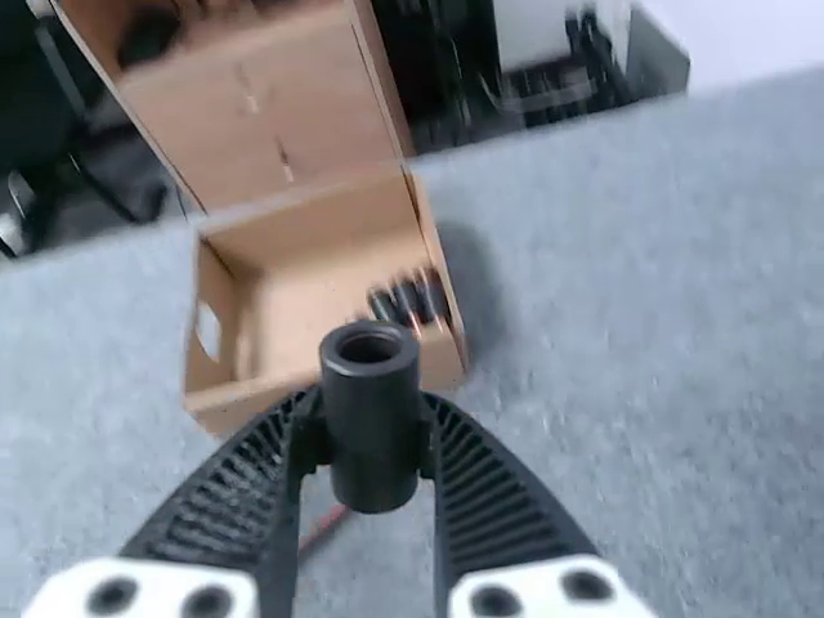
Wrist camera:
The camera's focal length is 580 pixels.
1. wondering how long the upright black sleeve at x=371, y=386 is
1.7 inches
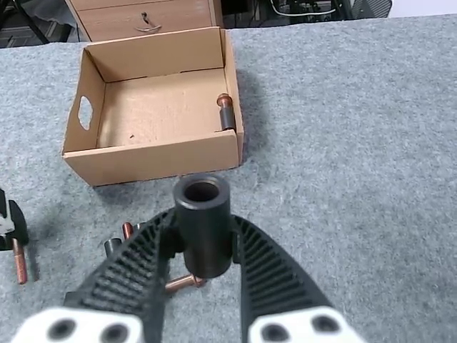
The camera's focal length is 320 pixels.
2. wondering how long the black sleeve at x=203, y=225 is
1.7 inches
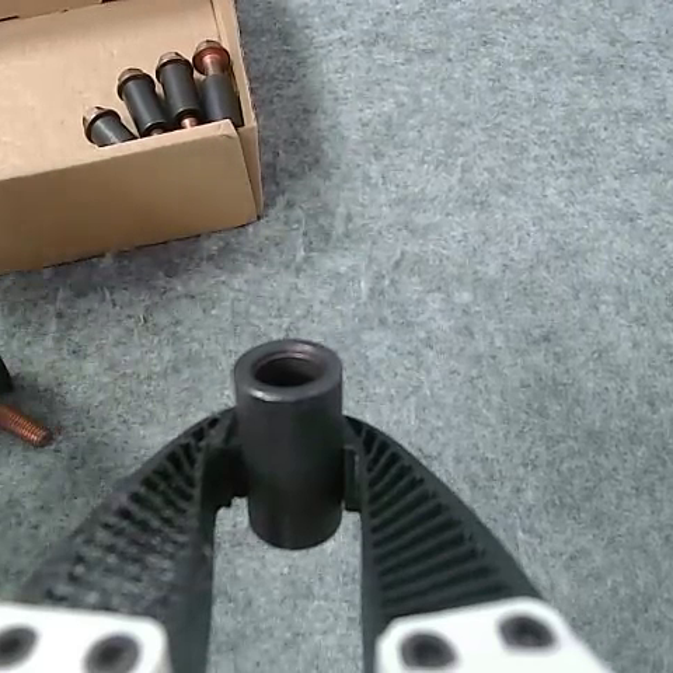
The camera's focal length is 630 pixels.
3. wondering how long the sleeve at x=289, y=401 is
1.7 inches
